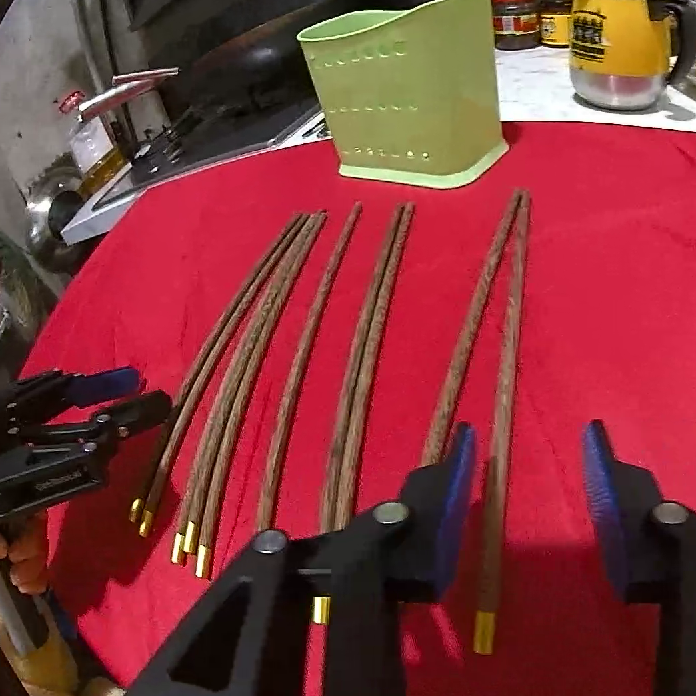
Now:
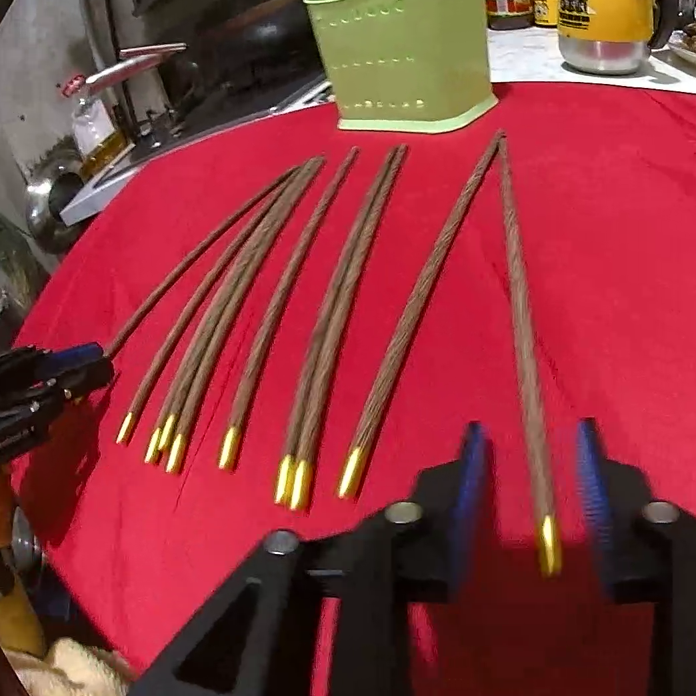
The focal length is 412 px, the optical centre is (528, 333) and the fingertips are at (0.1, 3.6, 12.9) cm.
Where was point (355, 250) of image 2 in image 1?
[369, 330]
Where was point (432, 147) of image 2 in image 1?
[441, 206]
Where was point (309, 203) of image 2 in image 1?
[316, 268]
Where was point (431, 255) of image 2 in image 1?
[450, 340]
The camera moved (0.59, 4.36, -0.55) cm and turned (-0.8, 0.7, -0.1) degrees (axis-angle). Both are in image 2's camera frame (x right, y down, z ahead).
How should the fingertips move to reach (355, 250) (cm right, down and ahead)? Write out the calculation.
In image 1: (369, 330)
Lens distortion: too large to triangulate
Estimated depth ≈ 19.6 cm
Right of the camera ≈ -8.9 cm
Down from the camera ≈ -4.3 cm
From the fingertips = (right, down, depth) − fingertips = (-8.9, -4.3, 19.6) − (0.1, 3.6, 12.9) = (-9.0, -7.9, 6.7) cm
Between the fingers? no
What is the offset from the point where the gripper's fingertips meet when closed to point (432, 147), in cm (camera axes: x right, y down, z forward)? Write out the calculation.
In image 1: (441, 206)
Lens distortion: too large to triangulate
Estimated depth ≈ 26.8 cm
Right of the camera ≈ -6.9 cm
Down from the camera ≈ -13.3 cm
From the fingertips = (right, down, depth) − fingertips = (-6.9, -13.3, 26.8) − (0.1, 3.6, 12.9) = (-7.0, -16.9, 13.9) cm
Between the fingers? no
